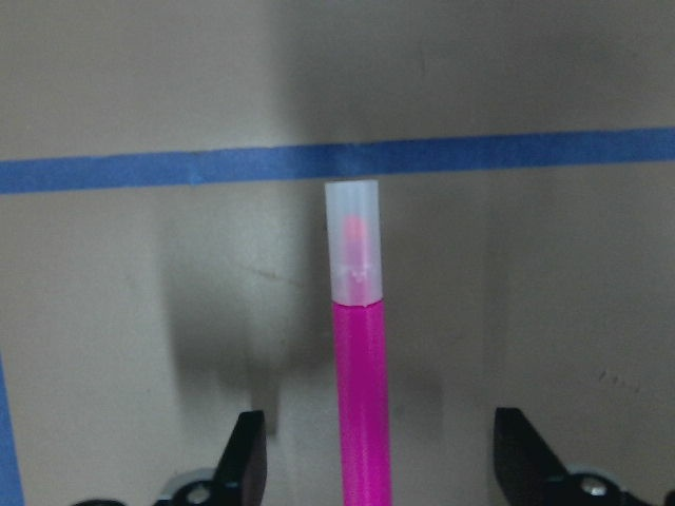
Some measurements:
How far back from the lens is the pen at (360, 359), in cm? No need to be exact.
15 centimeters
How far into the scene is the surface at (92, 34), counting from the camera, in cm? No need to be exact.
14 centimeters
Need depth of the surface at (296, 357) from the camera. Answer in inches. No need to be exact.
7 inches
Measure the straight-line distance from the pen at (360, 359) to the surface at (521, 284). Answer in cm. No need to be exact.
6 centimeters
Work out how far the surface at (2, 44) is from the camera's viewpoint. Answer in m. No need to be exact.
0.14 meters
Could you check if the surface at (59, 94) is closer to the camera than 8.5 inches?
Yes
